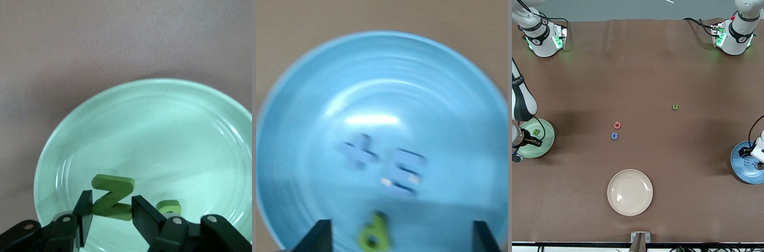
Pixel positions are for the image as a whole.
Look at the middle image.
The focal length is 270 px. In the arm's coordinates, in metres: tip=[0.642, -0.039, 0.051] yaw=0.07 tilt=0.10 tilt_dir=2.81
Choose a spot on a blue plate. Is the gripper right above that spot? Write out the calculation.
Blue plate: at (492, 100)
Going straight down, the gripper lands at: (411, 211)
Error right in the picture ≈ 0.061 m
Error up in the picture ≈ 0.086 m
Picture right, in the arm's axes = (cos(yaw), sin(yaw)) = (cos(0.07), sin(0.07)) = (0.998, 0.070)
Picture up, in the arm's axes = (-sin(yaw), cos(yaw)) = (-0.070, 0.998)
Move = error right × picture right + error up × picture up = 0.061 × (0.998, 0.070) + 0.086 × (-0.070, 0.998) = (0.055, 0.090) m
New position = tip + move = (0.642, -0.039) + (0.055, 0.090) = (0.697, 0.051) m
Length of the move = √(0.055² + 0.090²) = 0.105 m
Lined up (within 0.02 m)? 0.105 ≥ 0.02, so no
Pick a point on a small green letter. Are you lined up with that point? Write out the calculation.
Small green letter: at (374, 233)
Going straight down, the gripper lands at: (411, 211)
Error right in the picture ≈ -0.030 m
Error up in the picture ≈ -0.016 m
Picture right, in the arm's axes = (cos(yaw), sin(yaw)) = (cos(0.07), sin(0.07)) = (0.998, 0.070)
Picture up, in the arm's axes = (-sin(yaw), cos(yaw)) = (-0.070, 0.998)
Move = error right × picture right + error up × picture up = -0.030 × (0.998, 0.070) + (-0.016) × (-0.070, 0.998) = (-0.029, -0.018) m
New position = tip + move = (0.642, -0.039) + (-0.029, -0.018) = (0.613, -0.057) m
Length of the move = √((-0.029)² + (-0.018)²) = 0.034 m
Lined up (within 0.02 m)? 0.034 ≥ 0.02, so no
